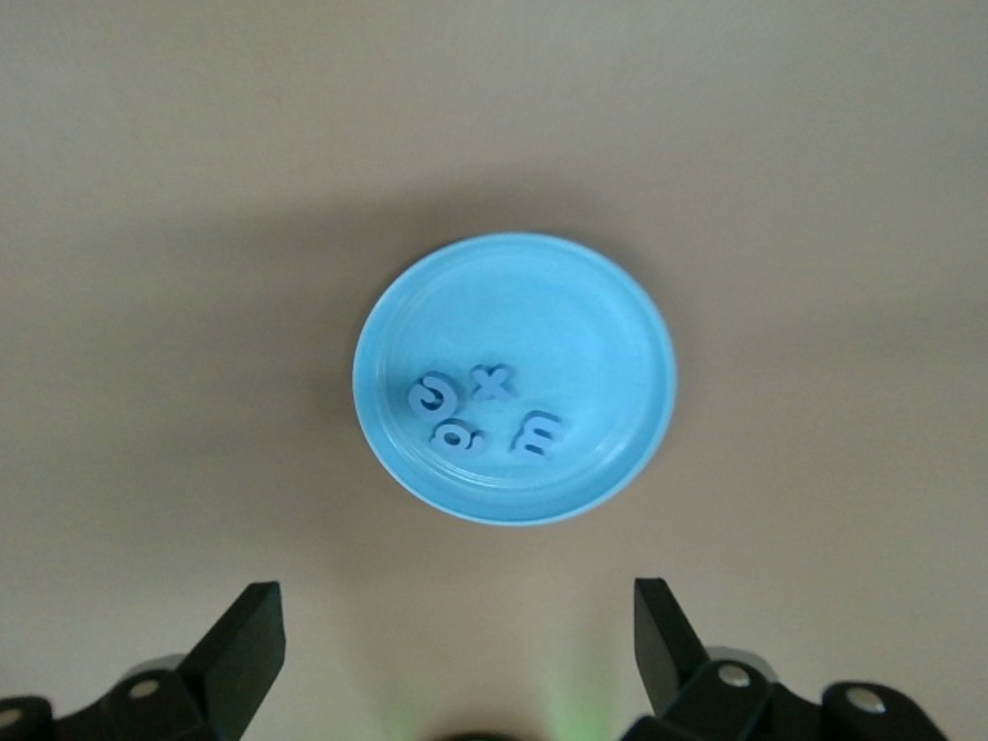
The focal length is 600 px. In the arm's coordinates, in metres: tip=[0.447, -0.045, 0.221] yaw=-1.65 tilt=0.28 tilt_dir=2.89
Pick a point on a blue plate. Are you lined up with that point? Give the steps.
Blue plate: pixel (516, 366)
Where the gripper would land: (492, 330)
Error right in the image ≈ 0.015 m
Error up in the image ≈ -0.024 m
Image right, in the arm's axes = (cos(yaw), sin(yaw)) = (cos(-1.65), sin(-1.65)) = (-0.079, -0.997)
Image up, in the arm's axes = (-sin(yaw), cos(yaw)) = (0.997, -0.079)
Move = error right × image right + error up × image up = 0.015 × (-0.079, -0.997) + (-0.024) × (0.997, -0.079) = (-0.025, -0.013) m
Goal = tip + move = (0.447, -0.045) + (-0.025, -0.013) = (0.422, -0.058) m
Distance to move = √((-0.025)² + (-0.013)²) = 0.028 m
Lined up (within 0.02 m)? 0.028 ≥ 0.02, so no
